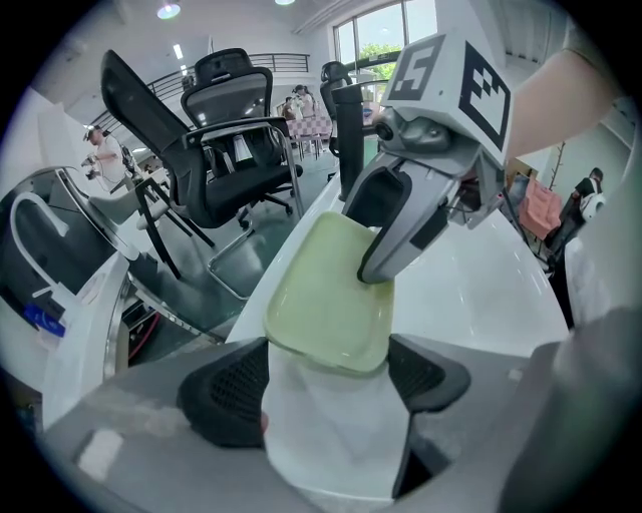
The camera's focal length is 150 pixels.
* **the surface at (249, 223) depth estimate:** 107.6 cm.
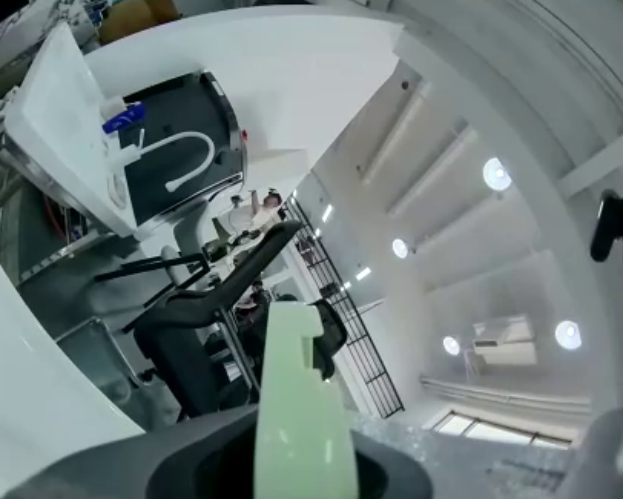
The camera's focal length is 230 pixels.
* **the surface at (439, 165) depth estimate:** 486.3 cm.
